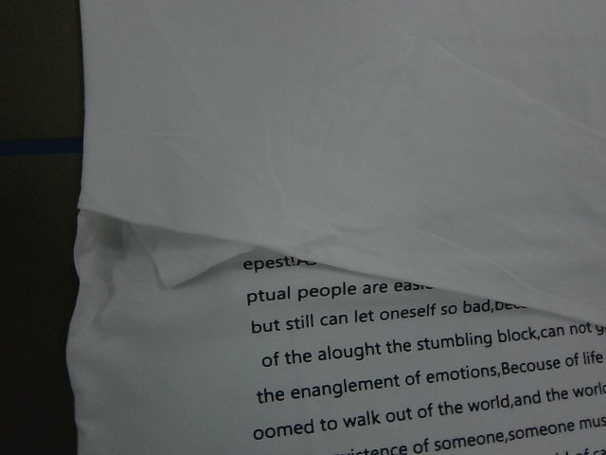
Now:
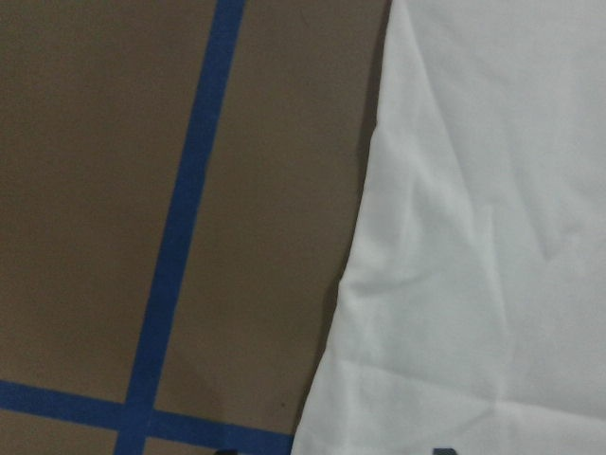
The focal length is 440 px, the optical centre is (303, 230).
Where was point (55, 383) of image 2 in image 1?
out of view
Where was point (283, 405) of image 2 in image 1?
out of view
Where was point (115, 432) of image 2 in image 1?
out of view
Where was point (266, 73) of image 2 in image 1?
out of view
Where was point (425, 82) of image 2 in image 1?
out of view
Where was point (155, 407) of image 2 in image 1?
out of view
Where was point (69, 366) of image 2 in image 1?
out of view
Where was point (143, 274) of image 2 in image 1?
out of view
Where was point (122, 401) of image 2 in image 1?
out of view
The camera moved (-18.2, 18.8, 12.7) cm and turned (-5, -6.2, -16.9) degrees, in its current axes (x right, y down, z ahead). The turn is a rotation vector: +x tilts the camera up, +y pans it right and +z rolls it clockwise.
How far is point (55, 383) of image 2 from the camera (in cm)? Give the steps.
Same point in image 1: out of view, so can't triangulate
Estimated depth ≈ 15.4 cm
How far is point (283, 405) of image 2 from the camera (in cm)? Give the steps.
Same point in image 1: out of view, so can't triangulate
Estimated depth ≈ 15.9 cm
